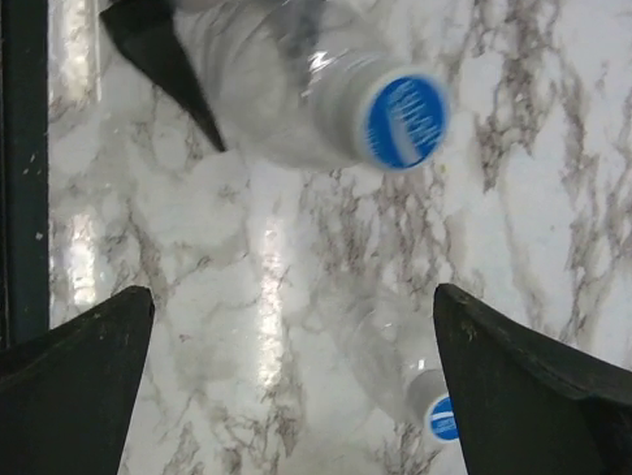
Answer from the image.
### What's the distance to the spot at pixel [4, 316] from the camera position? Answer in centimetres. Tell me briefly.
I'd estimate 41.5 cm.

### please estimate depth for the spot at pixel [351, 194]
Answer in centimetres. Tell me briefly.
Close to 45.0 cm.

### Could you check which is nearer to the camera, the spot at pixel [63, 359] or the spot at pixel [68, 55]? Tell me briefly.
The spot at pixel [63, 359] is closer.

